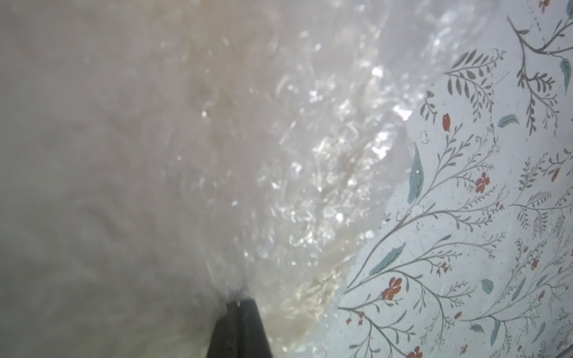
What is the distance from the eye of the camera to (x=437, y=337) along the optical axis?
21.0cm

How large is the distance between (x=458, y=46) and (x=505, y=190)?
10.8 centimetres

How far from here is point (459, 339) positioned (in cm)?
22.7

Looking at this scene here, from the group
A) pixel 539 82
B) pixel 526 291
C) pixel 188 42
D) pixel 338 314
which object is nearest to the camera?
pixel 188 42

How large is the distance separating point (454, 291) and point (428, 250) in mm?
53

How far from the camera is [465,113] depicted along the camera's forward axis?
15.5 centimetres

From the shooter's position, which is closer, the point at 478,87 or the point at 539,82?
the point at 478,87

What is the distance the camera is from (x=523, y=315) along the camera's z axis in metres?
0.272

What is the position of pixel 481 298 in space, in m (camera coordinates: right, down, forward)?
(0.144, 0.083, 0.226)

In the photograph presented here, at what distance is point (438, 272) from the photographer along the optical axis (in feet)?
0.615

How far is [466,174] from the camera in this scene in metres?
0.172

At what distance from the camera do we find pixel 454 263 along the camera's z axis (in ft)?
0.634

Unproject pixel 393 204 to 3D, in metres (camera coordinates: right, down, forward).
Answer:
(0.054, 0.012, 0.148)

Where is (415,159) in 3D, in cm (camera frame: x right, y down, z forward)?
(6.5, -1.0, 14.7)

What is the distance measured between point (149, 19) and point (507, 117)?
0.655 feet

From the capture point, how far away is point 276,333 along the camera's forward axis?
12.6 cm

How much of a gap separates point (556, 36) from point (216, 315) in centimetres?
23.6

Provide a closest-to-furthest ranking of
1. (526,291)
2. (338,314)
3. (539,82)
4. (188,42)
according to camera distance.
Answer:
(188,42)
(338,314)
(539,82)
(526,291)

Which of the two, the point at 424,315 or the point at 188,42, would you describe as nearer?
the point at 188,42

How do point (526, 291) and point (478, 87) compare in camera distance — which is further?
point (526, 291)

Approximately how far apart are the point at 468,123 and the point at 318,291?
4.68 inches

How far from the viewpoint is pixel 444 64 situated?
137mm

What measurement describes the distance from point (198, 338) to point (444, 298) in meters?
0.171
